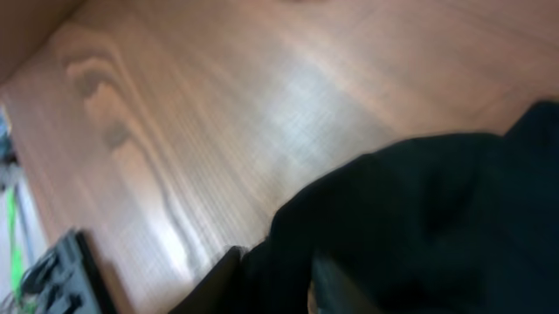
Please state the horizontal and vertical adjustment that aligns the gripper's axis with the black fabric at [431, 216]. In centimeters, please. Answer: 12.9 right and 7.3 down
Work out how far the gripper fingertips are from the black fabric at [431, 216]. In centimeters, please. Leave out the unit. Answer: 19.3
